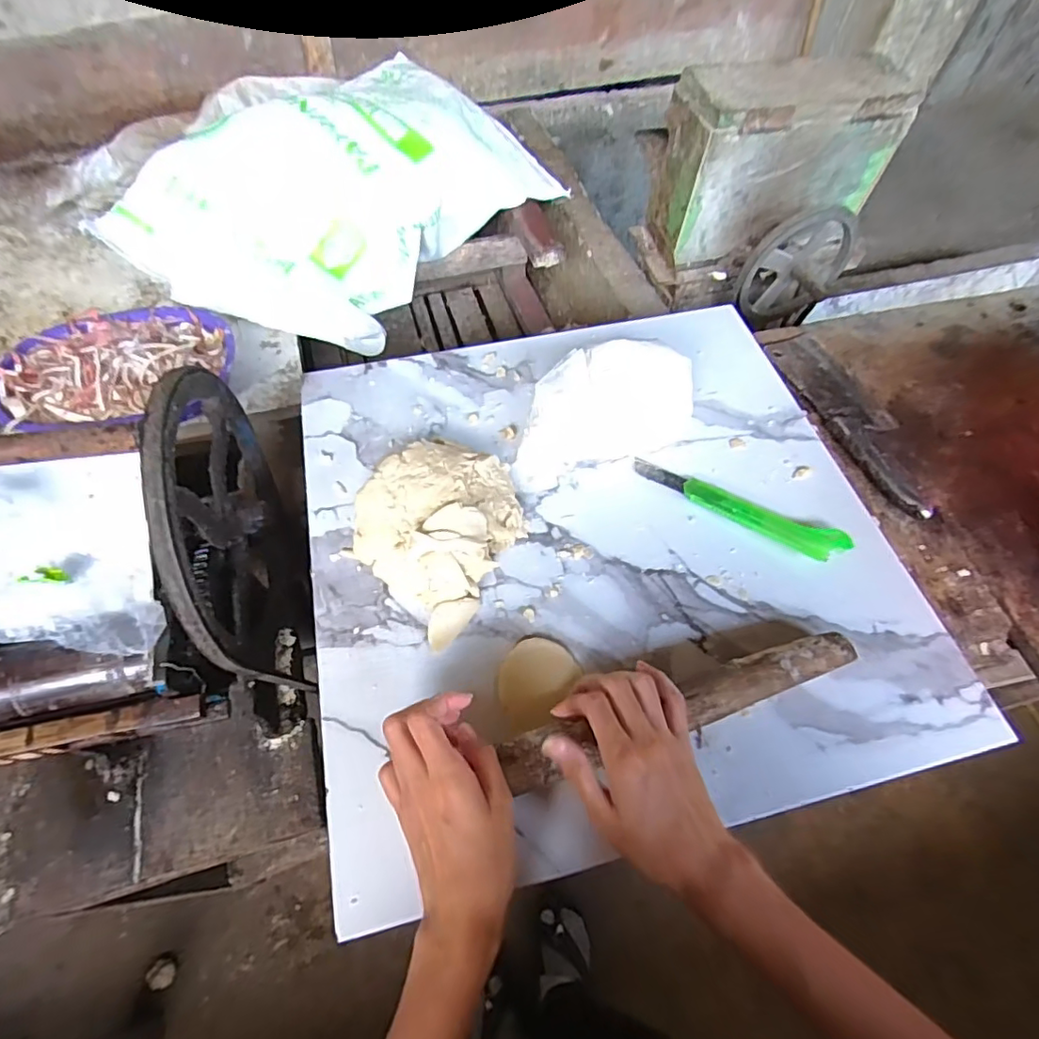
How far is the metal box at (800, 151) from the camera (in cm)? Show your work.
Endpoints: (667, 112), (918, 112)
True span ≈ 40.5 cm
Apparent span = 918 − 667 = 251 px
Focal length ≈ 560 px
Distance from the camera = focal length × true span / apparent span = 560 × 40.5 / 251 = 90.4 cm
